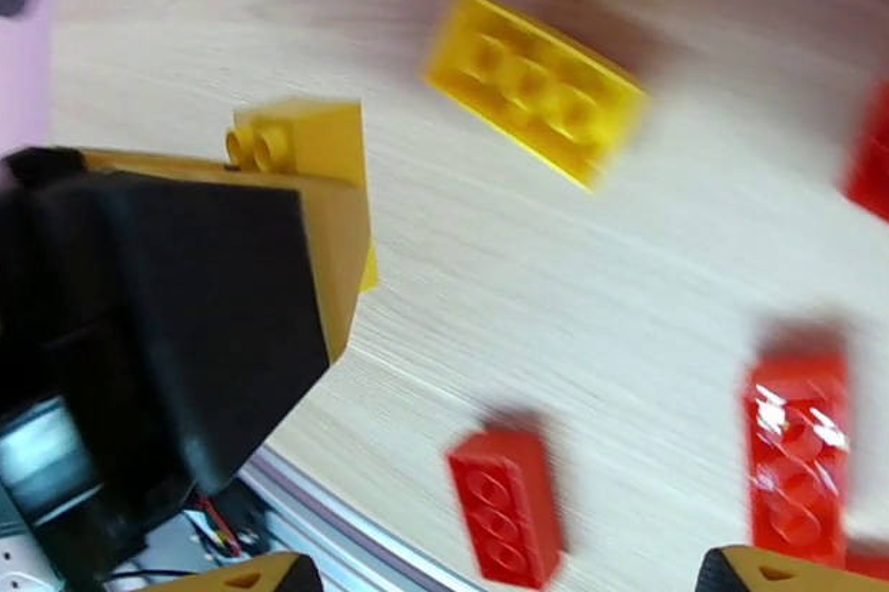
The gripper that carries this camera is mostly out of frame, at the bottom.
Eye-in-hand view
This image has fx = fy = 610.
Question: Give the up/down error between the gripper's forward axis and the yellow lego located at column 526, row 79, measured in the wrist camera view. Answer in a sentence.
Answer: Offset is 62 millimetres up.

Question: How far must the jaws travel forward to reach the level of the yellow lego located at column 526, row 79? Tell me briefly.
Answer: 114 millimetres in the pointing direction.

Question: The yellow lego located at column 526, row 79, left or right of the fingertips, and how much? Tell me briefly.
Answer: From here, 5 millimetres right.

